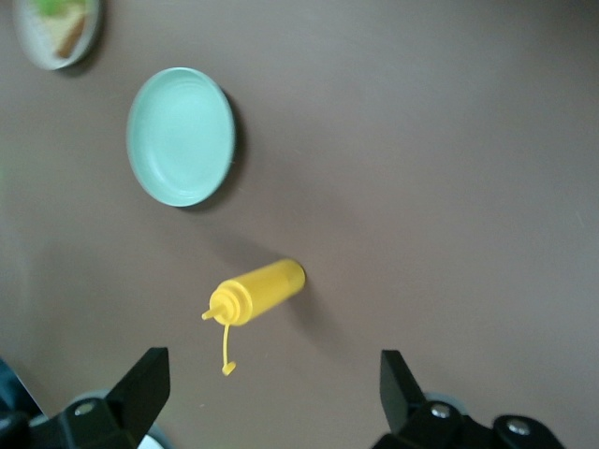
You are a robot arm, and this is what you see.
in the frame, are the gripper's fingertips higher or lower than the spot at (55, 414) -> higher
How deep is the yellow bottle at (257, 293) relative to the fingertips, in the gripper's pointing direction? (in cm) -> 21.7 centimetres
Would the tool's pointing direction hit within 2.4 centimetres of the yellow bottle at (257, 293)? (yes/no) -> no
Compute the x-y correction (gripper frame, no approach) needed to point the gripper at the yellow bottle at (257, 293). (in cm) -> left: 3.3 centimetres, down: 3.7 centimetres
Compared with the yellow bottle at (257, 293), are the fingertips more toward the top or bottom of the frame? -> bottom
